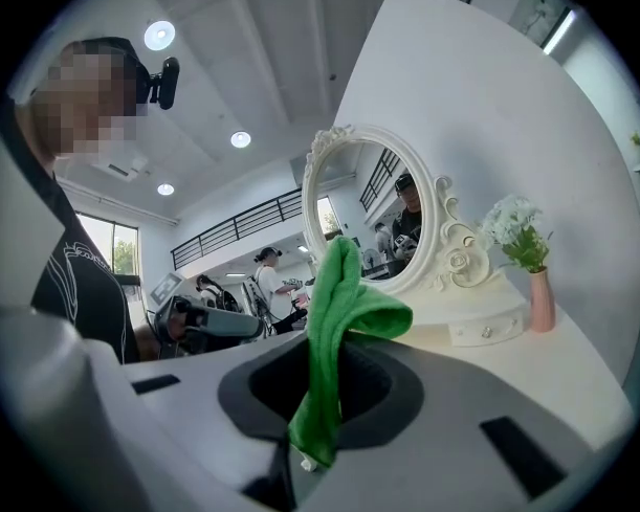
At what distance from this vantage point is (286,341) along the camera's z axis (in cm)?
8.0

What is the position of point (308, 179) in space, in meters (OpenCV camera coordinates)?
(-0.055, -0.358, 0.692)

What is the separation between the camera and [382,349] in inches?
2.81

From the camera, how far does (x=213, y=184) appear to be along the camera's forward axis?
4180 mm

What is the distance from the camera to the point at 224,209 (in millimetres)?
4349

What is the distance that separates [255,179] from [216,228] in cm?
194.4

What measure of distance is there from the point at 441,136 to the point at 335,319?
1.725 ft

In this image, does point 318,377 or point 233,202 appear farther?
point 233,202

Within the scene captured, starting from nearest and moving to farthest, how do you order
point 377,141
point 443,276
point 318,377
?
point 318,377, point 443,276, point 377,141

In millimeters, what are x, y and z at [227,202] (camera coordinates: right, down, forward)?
(-2864, -1646, 4363)

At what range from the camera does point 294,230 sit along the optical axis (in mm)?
4196

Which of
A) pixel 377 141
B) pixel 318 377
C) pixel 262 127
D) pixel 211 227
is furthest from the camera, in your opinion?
pixel 211 227

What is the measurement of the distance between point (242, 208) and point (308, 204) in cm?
443.7

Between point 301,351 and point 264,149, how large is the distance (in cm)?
517.6

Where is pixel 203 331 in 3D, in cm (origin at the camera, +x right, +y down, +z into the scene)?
(-15.9, 10.4, 17.7)

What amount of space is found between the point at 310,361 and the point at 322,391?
2.3cm

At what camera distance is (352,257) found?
99mm

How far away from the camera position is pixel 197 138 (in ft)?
9.276

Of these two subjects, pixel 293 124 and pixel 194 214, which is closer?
pixel 293 124

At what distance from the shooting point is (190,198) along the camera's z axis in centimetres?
412.8

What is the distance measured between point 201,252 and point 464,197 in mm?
5755

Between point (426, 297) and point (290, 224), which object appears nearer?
point (426, 297)

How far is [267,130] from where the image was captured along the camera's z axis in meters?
3.442
